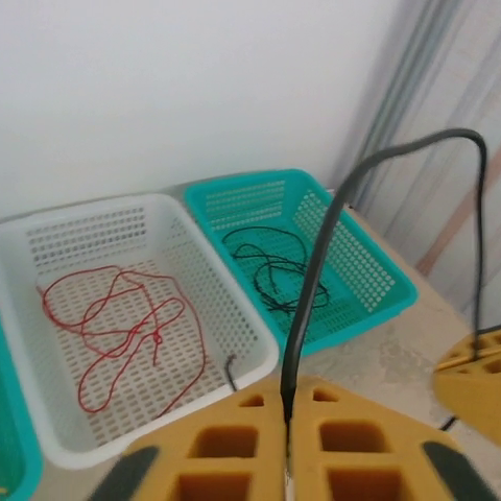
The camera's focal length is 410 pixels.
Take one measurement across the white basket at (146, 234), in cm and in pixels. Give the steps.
True size ≈ 26.4 cm
Opposite edges: (13, 356), (235, 282)
Size in pixels = √((235 - 13)² + (356 - 282)²) = 234 px
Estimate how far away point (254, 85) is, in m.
0.689
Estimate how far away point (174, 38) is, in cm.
55.7
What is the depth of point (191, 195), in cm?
67.3
